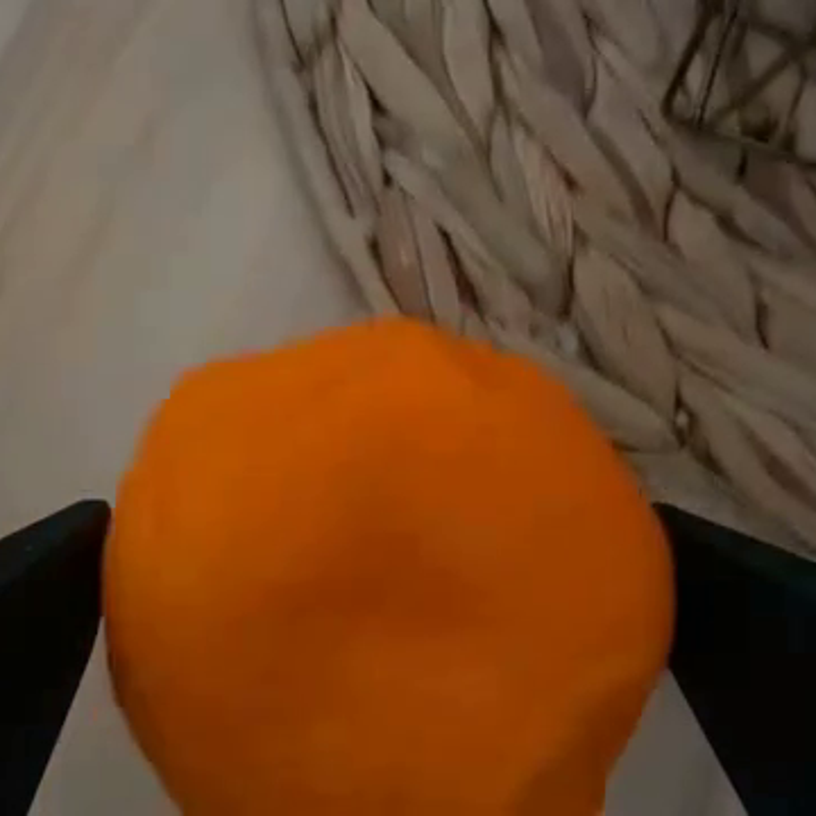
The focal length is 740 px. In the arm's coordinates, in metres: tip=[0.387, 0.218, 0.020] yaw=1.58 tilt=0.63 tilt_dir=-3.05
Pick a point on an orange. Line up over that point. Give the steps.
Orange: pixel (381, 565)
Spot straight below the gripper: (387, 542)
Error right in the picture ≈ -0.001 m
Error up in the picture ≈ -0.007 m
Picture right, in the arm's axes = (cos(yaw), sin(yaw)) = (cos(1.58), sin(1.58)) = (-0.009, 1.000)
Picture up, in the arm's axes = (-sin(yaw), cos(yaw)) = (-1.000, -0.009)
Move = error right × picture right + error up × picture up = -0.001 × (-0.009, 1.000) + (-0.007) × (-1.000, -0.009) = (0.007, -0.001) m
Goal = tip + move = (0.387, 0.218) + (0.007, -0.001) = (0.394, 0.217) m
Distance to move = √(0.007² + (-0.001)²) = 0.007 m
Already lined up (within 0.02 m)? 0.007 < 0.02, so yes
